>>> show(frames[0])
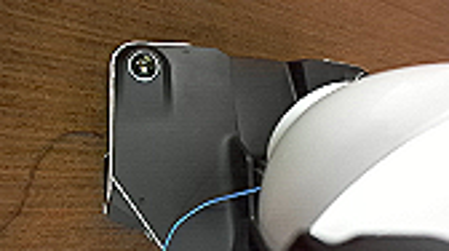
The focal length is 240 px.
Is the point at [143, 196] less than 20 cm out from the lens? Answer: no
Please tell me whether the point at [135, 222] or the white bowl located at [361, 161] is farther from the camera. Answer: point at [135, 222]
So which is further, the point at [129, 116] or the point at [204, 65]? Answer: point at [204, 65]
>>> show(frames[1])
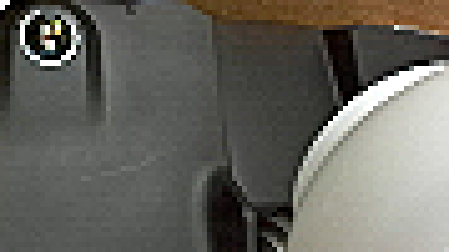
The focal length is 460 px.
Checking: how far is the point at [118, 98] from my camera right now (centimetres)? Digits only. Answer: 44.7
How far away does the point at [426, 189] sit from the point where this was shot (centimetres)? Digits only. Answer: 12.9
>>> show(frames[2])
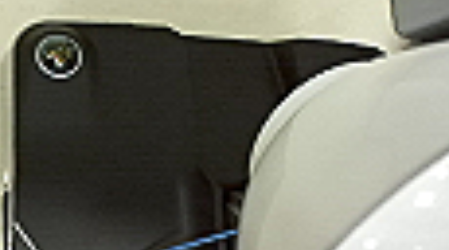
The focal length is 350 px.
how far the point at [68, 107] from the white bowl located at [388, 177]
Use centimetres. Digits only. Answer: 36.3
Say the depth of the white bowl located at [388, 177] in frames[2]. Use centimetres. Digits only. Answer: 16.0
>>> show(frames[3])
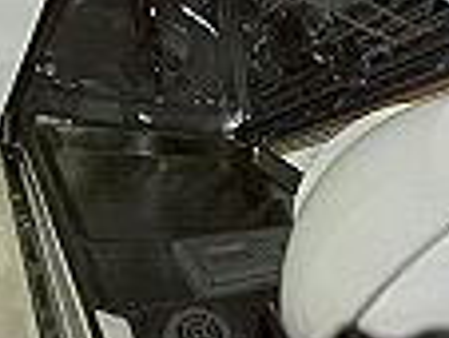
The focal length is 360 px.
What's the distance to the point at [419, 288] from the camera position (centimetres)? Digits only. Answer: 14.3
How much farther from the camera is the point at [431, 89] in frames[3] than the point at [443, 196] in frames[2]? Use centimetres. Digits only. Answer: 42.2
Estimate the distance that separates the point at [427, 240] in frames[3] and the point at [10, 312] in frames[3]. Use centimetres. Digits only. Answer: 85.8
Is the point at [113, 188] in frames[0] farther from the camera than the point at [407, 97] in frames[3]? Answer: no
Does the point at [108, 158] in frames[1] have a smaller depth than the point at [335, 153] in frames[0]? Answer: no
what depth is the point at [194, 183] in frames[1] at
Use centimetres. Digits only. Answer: 44.6
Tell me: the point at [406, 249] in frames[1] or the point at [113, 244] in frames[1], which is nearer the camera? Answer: point at [406, 249] in frames[1]
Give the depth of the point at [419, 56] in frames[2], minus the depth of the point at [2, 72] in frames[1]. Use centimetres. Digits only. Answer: -20.1
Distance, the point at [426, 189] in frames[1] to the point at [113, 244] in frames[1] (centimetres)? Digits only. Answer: 32.7
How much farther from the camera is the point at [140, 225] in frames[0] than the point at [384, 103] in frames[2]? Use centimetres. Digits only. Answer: 20.4
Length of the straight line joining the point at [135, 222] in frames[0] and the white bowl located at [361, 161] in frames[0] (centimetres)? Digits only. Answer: 37.4
